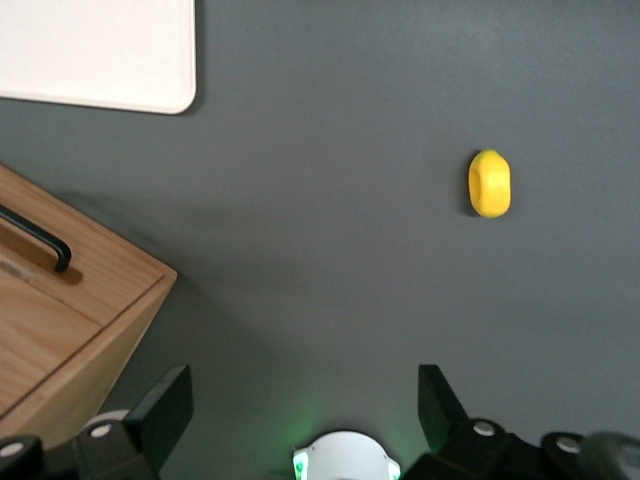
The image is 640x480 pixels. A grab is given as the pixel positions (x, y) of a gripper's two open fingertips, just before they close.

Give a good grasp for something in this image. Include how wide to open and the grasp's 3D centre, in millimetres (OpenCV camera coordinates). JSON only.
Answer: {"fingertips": [[461, 186], [512, 181]], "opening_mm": 63, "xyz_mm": [205, -72, 484]}

